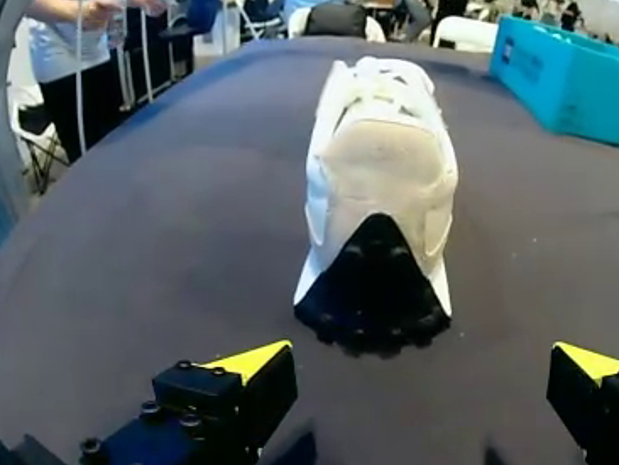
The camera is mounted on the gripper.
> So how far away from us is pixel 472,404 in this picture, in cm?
That's 15.5 centimeters.
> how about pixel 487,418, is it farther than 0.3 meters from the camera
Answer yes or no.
No.
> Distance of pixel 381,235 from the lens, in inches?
The depth is 5.9 inches.
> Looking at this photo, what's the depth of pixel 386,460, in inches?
Maybe 5.5 inches.
